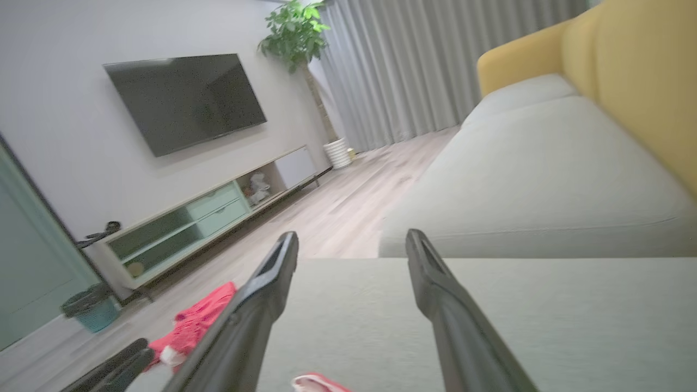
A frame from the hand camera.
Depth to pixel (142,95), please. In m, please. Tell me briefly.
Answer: In this image, the depth of pixel (142,95) is roughly 2.03m.
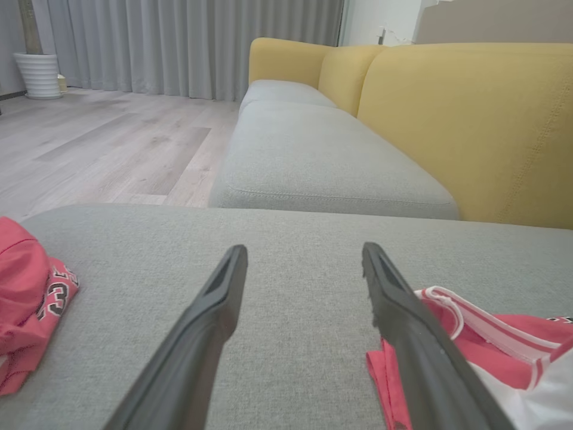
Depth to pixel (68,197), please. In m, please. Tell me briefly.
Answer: In this image, the depth of pixel (68,197) is roughly 1.15m.
